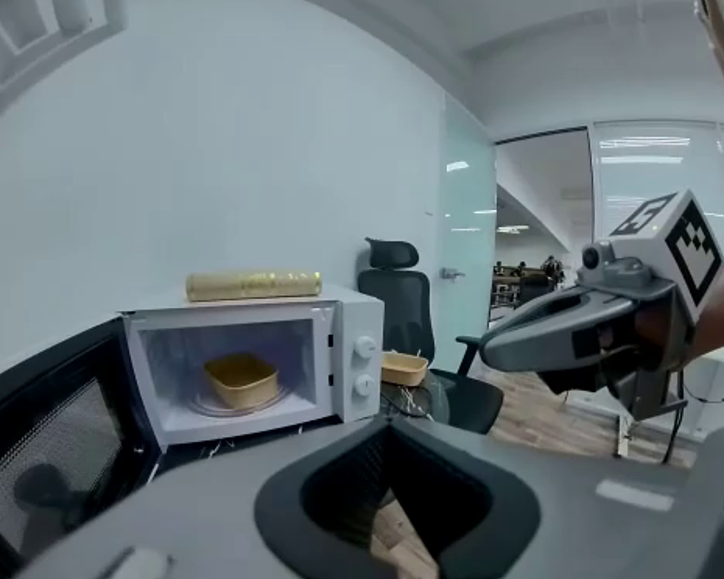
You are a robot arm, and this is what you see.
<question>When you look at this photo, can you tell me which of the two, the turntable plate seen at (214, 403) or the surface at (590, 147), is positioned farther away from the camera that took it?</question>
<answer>surface at (590, 147)</answer>
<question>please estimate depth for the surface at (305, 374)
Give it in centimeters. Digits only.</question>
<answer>45.6</answer>
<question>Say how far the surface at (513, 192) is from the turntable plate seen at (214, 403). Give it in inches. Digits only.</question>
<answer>145.9</answer>
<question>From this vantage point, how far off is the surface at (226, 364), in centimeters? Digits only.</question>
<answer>49.3</answer>
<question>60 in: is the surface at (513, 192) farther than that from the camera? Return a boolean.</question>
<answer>true</answer>
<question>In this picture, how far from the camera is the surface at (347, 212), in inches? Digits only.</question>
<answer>44.1</answer>
